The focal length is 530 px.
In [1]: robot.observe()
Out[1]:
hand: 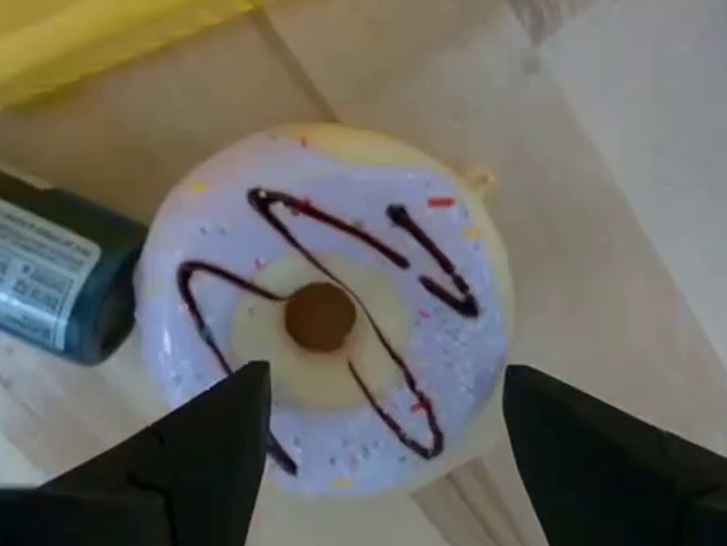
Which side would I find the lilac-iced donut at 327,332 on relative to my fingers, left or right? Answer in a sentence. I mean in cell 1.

The lilac-iced donut at 327,332 is positioned to the gripper's left.

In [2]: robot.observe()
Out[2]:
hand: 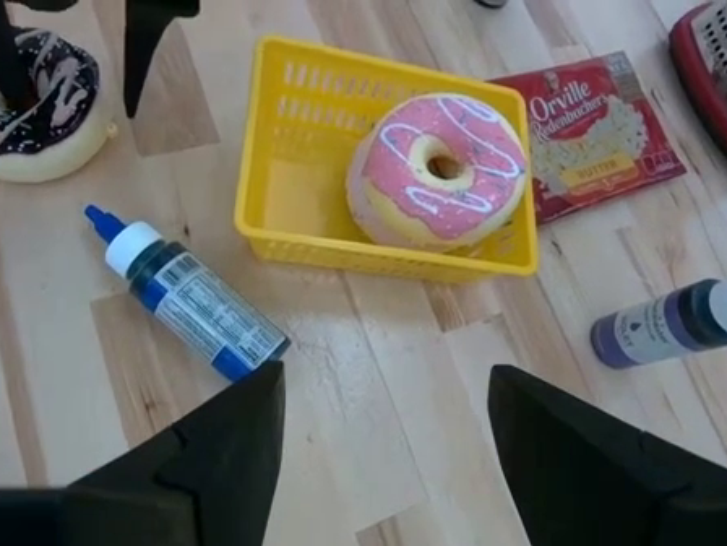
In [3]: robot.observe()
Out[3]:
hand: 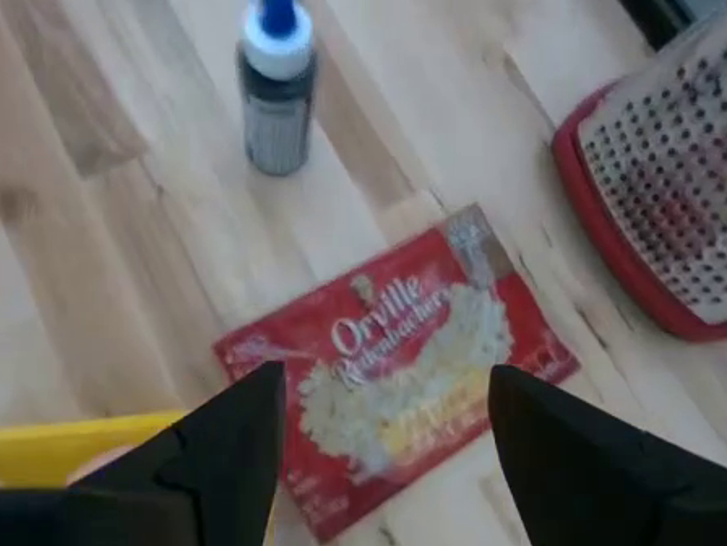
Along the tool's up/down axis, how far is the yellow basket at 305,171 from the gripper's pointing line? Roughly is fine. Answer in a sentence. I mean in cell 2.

Seen from the wrist camera, the yellow basket at 305,171 sits off the gripper axis vertically, at 13 mm up.

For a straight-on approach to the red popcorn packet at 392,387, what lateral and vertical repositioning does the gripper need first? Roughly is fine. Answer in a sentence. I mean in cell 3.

Depth aside, aligning with the red popcorn packet at 392,387 needs a move of 15 mm to the right and 79 mm down.

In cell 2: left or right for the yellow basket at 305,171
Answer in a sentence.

Relative to the gripper, the yellow basket at 305,171 is on the left.

